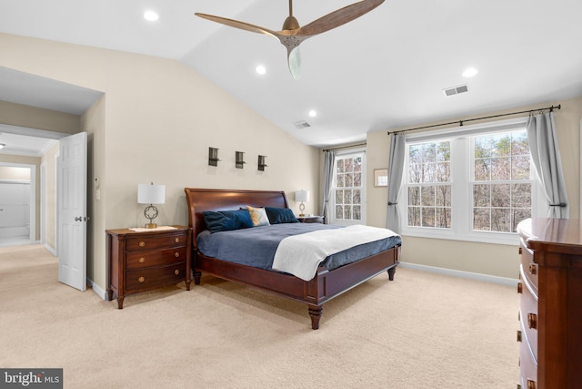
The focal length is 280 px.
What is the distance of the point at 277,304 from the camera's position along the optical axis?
3.31 metres

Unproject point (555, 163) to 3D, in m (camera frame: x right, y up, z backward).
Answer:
(3.46, 0.41, -3.67)

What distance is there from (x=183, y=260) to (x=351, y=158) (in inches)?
168

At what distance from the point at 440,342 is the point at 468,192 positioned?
2.91 m

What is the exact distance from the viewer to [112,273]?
3391 mm

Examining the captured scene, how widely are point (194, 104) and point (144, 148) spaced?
3.58 feet

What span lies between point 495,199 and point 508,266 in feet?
3.28

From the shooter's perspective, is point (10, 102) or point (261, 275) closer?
point (261, 275)

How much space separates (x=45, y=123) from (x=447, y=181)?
6.35 metres

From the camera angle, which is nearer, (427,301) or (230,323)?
(230,323)

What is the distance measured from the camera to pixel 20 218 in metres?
9.57

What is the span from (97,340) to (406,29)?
4295 millimetres

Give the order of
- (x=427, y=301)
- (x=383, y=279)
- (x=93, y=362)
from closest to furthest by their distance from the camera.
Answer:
(x=93, y=362) < (x=427, y=301) < (x=383, y=279)

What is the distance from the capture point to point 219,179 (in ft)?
15.6

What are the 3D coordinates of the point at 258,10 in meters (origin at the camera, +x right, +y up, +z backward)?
(-0.36, 2.03, -3.09)

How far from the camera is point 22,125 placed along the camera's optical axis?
12.8ft

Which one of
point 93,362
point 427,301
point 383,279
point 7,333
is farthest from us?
point 383,279

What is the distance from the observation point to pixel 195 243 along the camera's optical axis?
3.99 m

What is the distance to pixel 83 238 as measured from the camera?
12.1ft

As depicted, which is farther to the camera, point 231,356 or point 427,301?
point 427,301

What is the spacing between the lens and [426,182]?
499 centimetres

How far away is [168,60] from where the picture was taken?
4.10 meters

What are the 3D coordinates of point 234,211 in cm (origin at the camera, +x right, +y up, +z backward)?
(-87, -26, -429)
